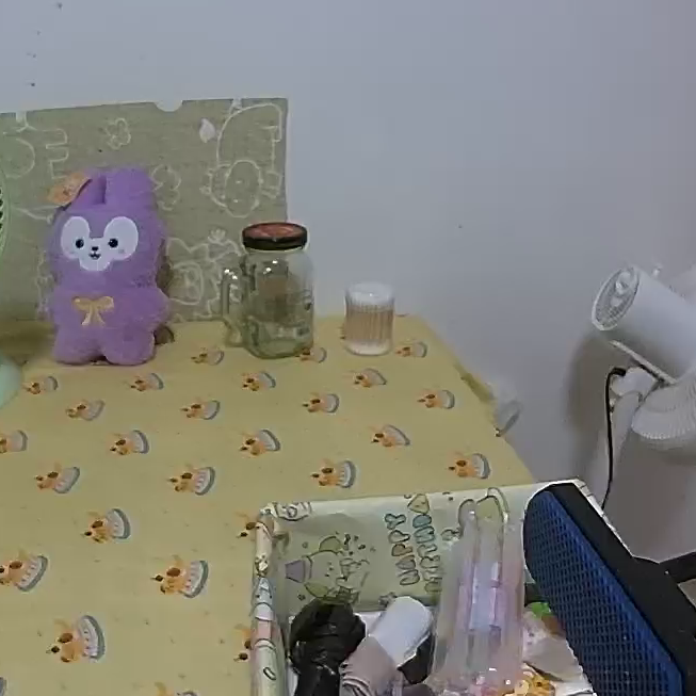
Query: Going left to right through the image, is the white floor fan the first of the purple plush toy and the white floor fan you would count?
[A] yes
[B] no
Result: B
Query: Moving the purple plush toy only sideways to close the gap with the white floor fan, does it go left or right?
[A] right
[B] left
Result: A
